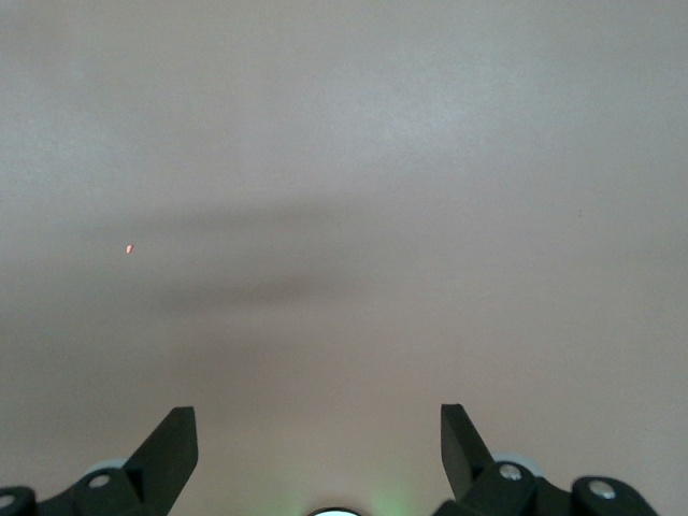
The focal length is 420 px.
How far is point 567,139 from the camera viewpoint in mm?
567

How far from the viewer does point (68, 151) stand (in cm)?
58.0

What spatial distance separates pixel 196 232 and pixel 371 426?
1.342 ft

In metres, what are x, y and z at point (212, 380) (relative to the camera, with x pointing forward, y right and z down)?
(0.659, -0.214, 0.191)

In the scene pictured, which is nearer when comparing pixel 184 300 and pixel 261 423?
pixel 184 300

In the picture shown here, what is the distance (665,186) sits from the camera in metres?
0.579

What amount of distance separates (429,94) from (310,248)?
10.59 inches

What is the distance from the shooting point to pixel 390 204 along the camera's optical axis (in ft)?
1.941

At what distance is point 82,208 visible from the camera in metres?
0.599

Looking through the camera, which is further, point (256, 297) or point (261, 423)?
point (261, 423)

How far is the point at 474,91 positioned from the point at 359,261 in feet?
0.919

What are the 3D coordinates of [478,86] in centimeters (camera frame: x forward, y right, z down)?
(55.3, 17.7, -23.2)

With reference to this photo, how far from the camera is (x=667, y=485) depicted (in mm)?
692

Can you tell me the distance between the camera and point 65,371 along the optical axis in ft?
2.162

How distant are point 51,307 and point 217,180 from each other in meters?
0.334

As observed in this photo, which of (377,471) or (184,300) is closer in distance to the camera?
(184,300)

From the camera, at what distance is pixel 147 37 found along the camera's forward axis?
0.544m
